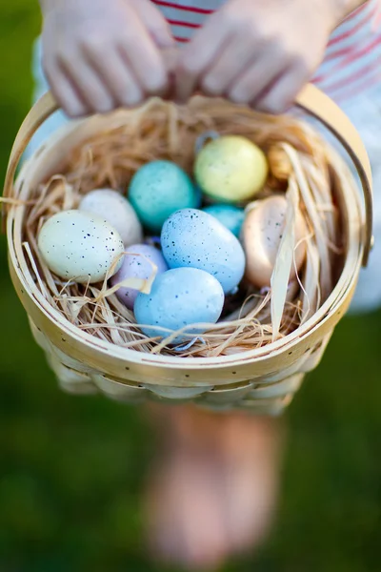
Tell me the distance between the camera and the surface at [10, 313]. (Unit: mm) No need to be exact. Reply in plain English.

The distance from the camera to the surface at [10, 313] comes out to 1003 millimetres.

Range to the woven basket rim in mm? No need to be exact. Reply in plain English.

The distance from the camera to the woven basket rim is 604 millimetres.

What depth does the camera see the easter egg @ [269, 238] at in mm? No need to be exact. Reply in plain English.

Measured from the camera, the easter egg @ [269, 238] is 688 millimetres away.

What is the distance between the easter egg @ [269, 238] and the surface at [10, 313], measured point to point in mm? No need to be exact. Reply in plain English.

The real-world distance between the easter egg @ [269, 238] and the surface at [10, 313] is approximately 387 millimetres.

